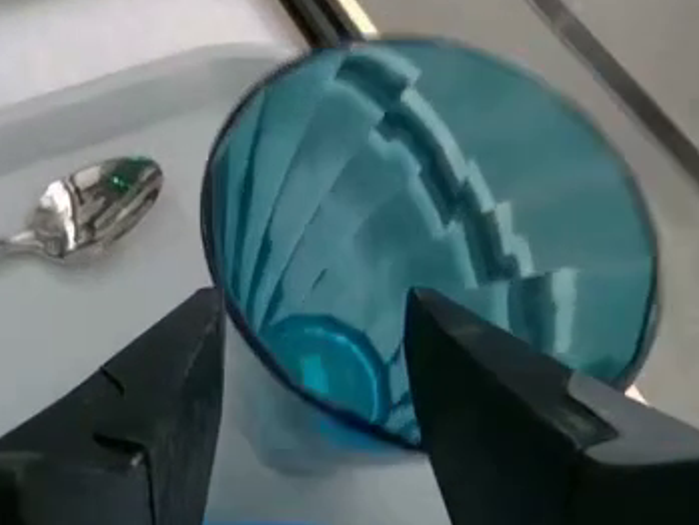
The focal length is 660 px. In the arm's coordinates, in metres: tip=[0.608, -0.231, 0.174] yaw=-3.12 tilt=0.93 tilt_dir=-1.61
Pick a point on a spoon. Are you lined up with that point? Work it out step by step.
Spoon: at (97, 203)
Spot straight below the gripper: (262, 493)
Offset right in the image ≈ -0.073 m
Offset up in the image ≈ 0.110 m
Image right, in the arm's axes = (cos(yaw), sin(yaw)) = (cos(-3.12), sin(-3.12)) = (-1.000, -0.022)
Image up, in the arm's axes = (-sin(yaw), cos(yaw)) = (0.022, -1.000)
Move = offset right × image right + offset up × image up = -0.073 × (-1.000, -0.022) + 0.110 × (0.022, -1.000) = (0.075, -0.108) m
Goal = tip + move = (0.608, -0.231) + (0.075, -0.108) = (0.683, -0.339) m
Distance to move = √(0.075² + (-0.108)²) = 0.131 m
Lined up (within 0.02 m)? 0.131 ≥ 0.02, so no
